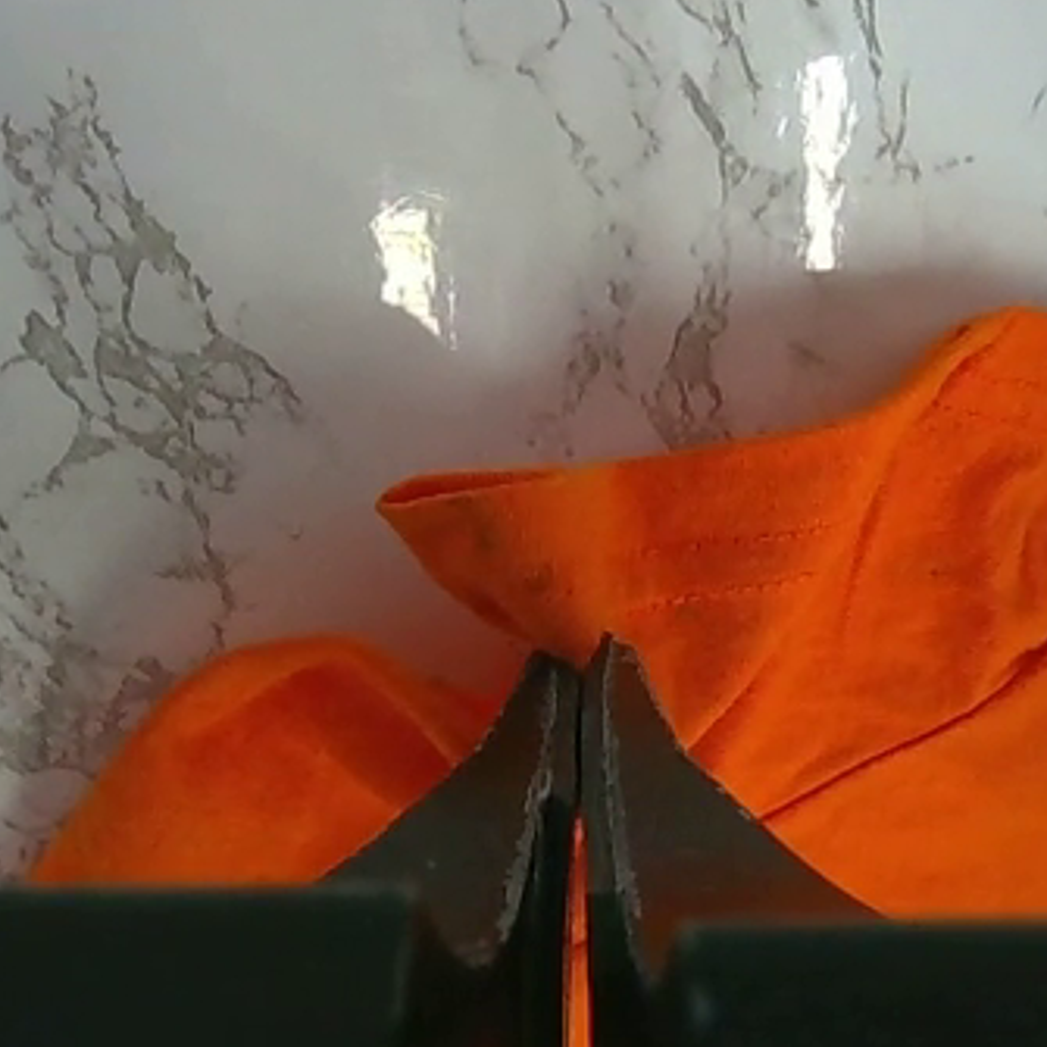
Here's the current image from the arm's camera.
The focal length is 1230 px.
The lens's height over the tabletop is 0.15 m.
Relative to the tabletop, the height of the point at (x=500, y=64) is 0.00 m.
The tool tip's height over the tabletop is 0.04 m.
